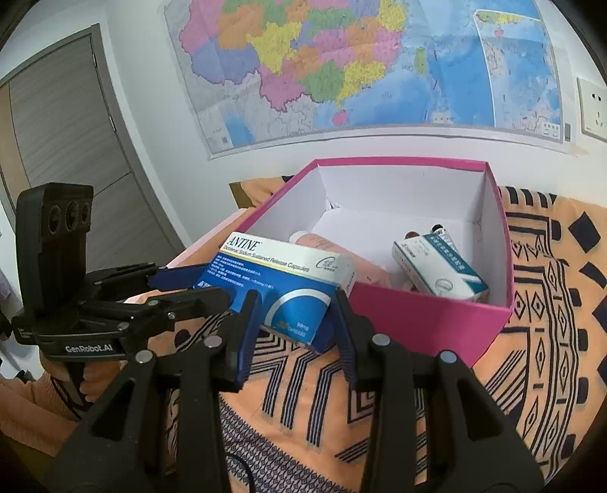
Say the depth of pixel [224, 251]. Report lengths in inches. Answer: 7.0
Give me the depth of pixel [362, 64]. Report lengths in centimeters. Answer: 28.9
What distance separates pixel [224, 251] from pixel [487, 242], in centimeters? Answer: 29.0
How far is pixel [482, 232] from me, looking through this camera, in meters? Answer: 0.249
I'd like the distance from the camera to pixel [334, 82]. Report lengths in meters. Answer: 0.341
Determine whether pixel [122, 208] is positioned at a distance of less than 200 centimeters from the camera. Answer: yes
